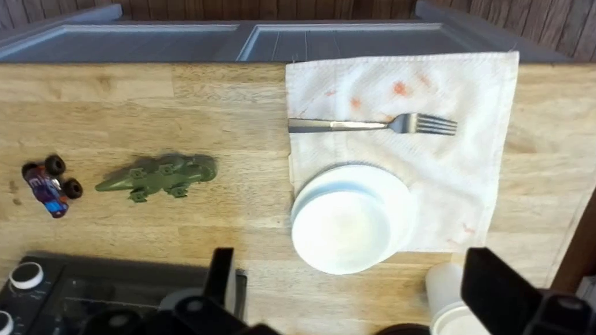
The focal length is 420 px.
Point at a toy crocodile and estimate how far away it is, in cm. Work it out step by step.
Pixel: (168, 173)
Edges: (96, 185), (215, 171)
Size in the image = sqrt((215 - 96)^2 + (185 - 171)^2) = 120 px
True size ≈ 16.7 cm
Depth = focal length * true size / size in the image = 420 * 16.7 / 120 = 58.5 cm
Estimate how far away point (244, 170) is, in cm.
59.1
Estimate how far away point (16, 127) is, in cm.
58.7
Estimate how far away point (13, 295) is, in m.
0.65
